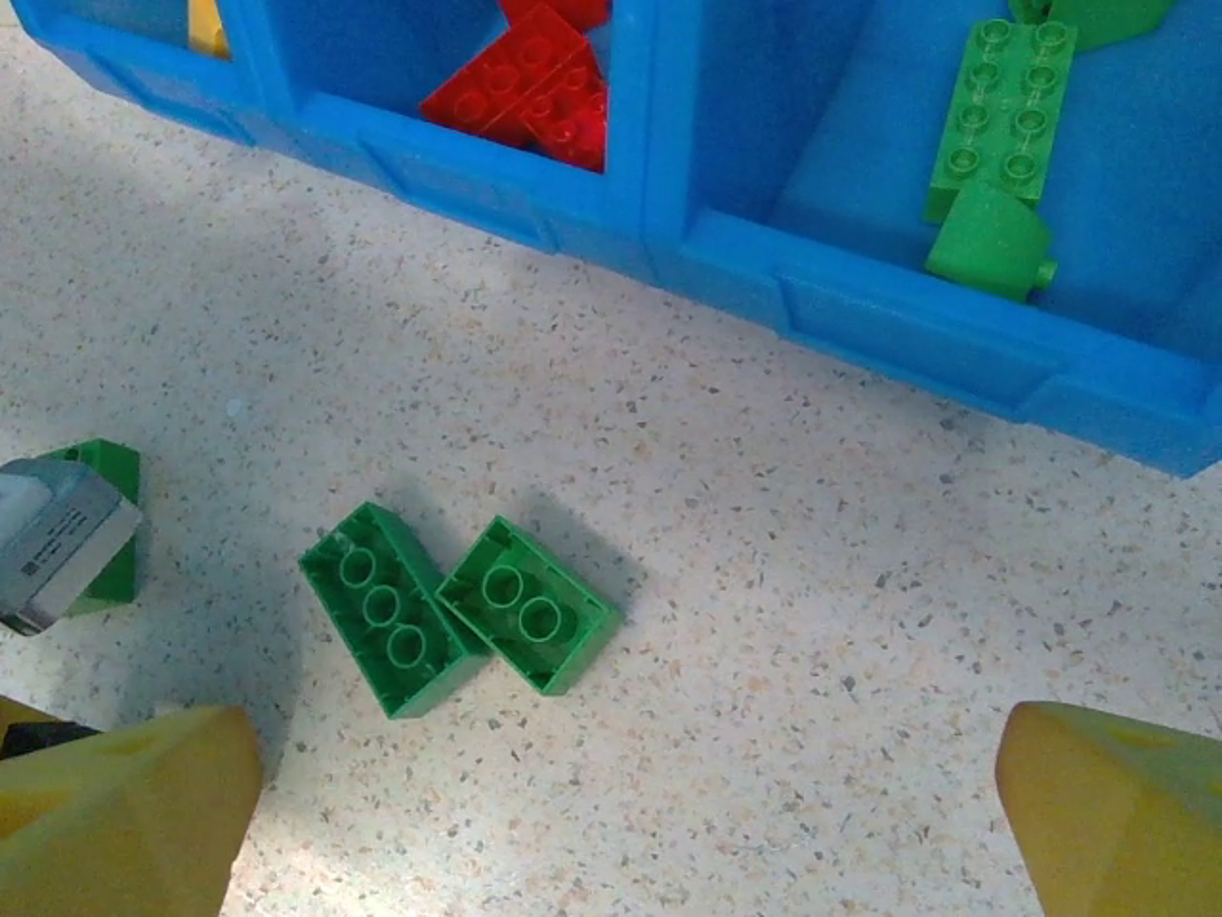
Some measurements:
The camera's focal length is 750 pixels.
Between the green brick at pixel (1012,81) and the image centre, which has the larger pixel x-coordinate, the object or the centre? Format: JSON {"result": "the object"}
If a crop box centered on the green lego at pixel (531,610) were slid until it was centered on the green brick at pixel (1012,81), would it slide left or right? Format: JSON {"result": "right"}
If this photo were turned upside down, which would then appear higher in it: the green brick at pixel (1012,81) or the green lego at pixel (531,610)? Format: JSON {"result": "the green lego"}
